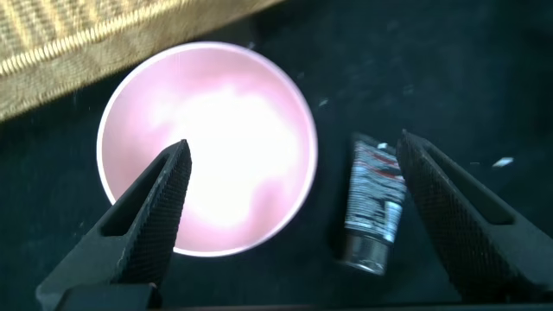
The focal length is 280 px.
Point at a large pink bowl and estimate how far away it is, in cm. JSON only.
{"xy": [208, 94], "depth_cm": 24.1}
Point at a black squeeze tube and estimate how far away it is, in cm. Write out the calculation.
Position in the image: (377, 182)
Opposite edges: (369, 271), (381, 143)
Apparent size = √((381 − 369)² + (271 − 143)²) = 129 px
Physical size ≈ 12.6 cm
Depth = focal length × physical size / apparent size = 280 × 12.6 / 129 = 27.3 cm
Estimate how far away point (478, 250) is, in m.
0.073
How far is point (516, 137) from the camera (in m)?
0.326
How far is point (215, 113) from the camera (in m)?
0.253
